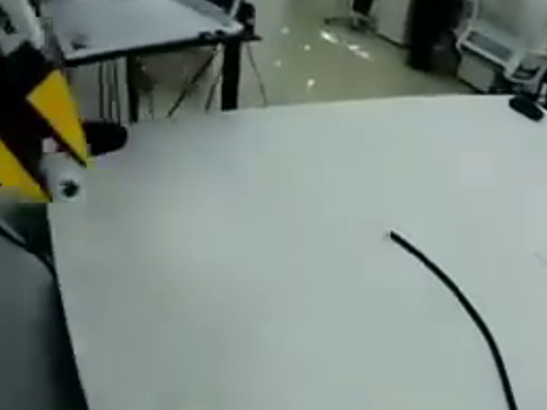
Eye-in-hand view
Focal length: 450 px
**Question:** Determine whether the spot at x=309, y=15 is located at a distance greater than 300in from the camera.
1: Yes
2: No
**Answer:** 2

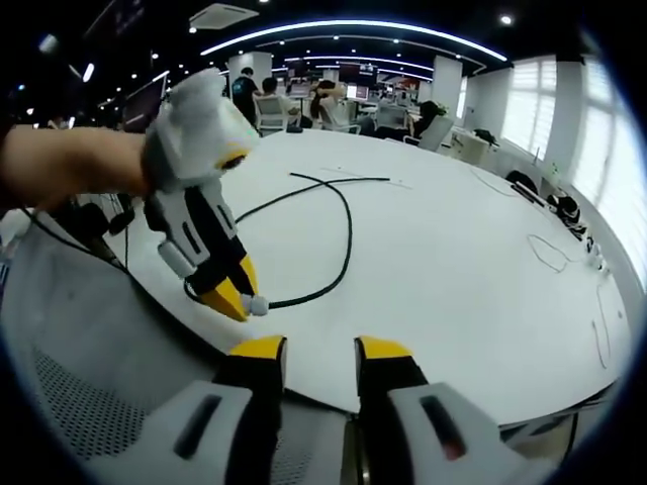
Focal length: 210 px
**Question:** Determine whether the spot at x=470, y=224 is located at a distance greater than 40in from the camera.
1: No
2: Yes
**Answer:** 1

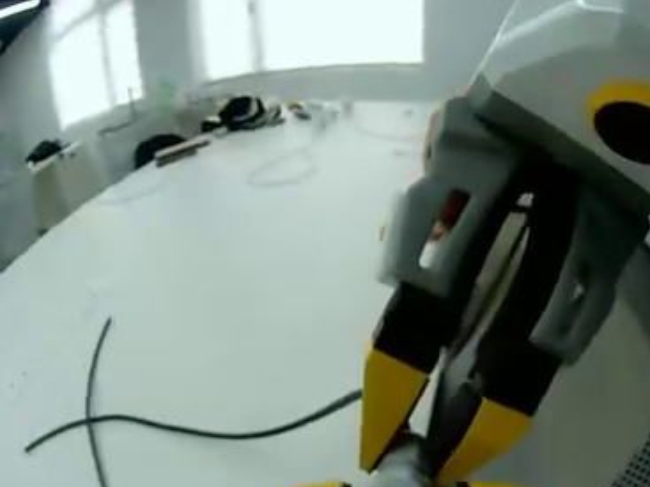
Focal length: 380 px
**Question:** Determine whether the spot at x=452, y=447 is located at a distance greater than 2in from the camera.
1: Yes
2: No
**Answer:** 1

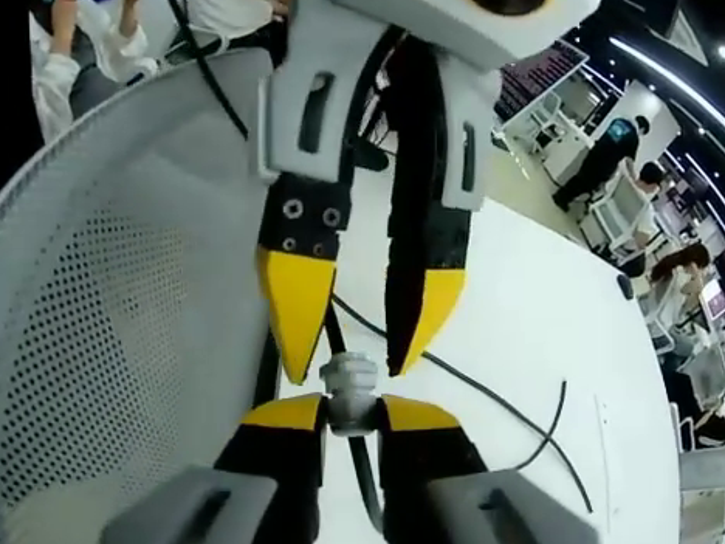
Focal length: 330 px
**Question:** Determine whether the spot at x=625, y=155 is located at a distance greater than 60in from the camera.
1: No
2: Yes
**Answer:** 2

